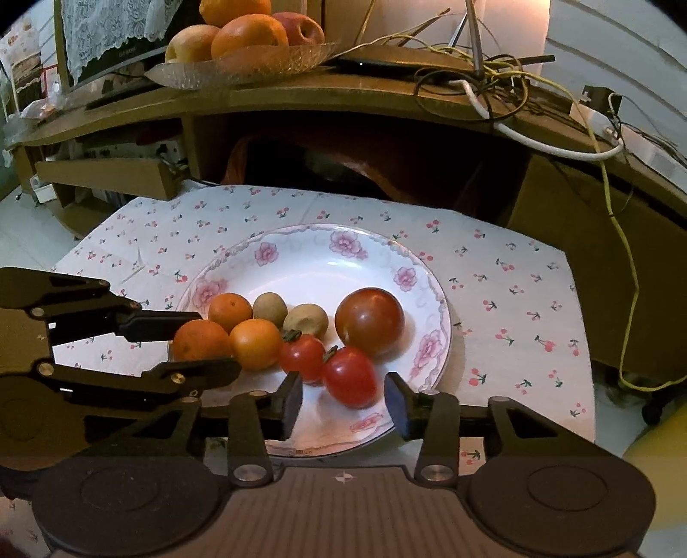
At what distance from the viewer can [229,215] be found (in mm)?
329

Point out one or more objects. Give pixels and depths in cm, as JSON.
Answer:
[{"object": "tomato", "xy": [350, 377], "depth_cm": 16.5}]

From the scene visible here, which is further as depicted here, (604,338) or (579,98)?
(579,98)

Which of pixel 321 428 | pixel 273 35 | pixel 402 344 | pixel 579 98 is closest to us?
pixel 321 428

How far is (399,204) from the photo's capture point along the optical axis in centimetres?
32.2

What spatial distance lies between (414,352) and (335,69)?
0.371 m

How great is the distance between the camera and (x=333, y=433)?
0.160m

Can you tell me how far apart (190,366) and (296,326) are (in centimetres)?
7.3

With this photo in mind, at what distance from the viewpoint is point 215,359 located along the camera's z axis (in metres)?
0.155

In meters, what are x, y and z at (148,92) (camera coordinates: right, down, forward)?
(-0.363, -0.384, 0.404)

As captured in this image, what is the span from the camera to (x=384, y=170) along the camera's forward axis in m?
0.346

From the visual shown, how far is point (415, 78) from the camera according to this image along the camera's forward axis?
264 millimetres

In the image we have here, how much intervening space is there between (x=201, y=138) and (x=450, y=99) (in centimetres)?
31.1

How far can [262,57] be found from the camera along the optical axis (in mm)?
230

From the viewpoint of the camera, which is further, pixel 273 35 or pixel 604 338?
pixel 604 338

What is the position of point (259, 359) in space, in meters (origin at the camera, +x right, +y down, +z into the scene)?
(-0.051, 0.034, 0.181)

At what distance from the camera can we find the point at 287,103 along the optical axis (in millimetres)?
266

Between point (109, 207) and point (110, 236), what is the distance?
0.462 m
